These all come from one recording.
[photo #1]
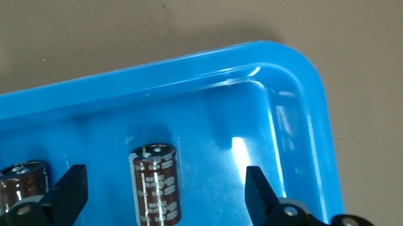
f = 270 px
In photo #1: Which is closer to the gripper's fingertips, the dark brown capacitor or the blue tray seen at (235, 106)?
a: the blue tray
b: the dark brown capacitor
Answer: b
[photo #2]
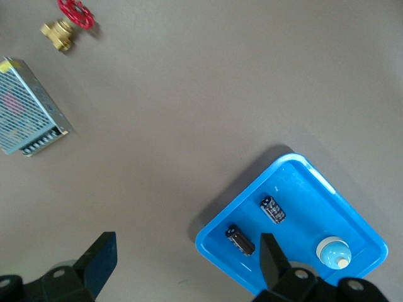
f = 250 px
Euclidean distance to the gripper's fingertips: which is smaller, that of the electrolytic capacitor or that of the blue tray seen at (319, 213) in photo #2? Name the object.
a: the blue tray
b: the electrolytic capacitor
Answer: b
